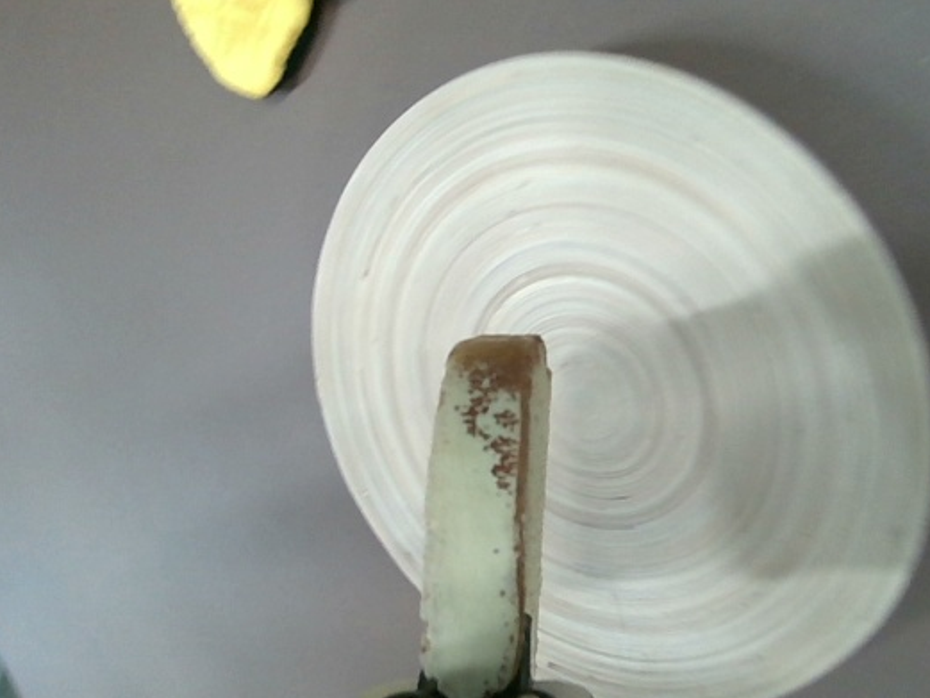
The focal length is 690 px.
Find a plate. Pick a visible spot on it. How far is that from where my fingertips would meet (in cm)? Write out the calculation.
Where the fingertips would meet: pixel (483, 652), depth ≈ 16.4 cm
Plate: pixel (739, 434), depth ≈ 27.8 cm
Forward = object depth - fingertip depth = 27.8 - 16.4 = 11.4 cm
Right of the fingertips ≈ 9.6 cm
Down from the fingertips ≈ -4.6 cm
Straight-line distance = sqrt(forward^2 + right^2 + down^2) = sqrt(11.4^2 + 9.6^2 + (-4.6)^2) = 15.6 cm
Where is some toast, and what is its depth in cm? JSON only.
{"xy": [484, 506], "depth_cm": 12.2}
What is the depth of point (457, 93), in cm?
28.3
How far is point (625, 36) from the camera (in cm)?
28.2
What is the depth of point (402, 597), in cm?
48.5
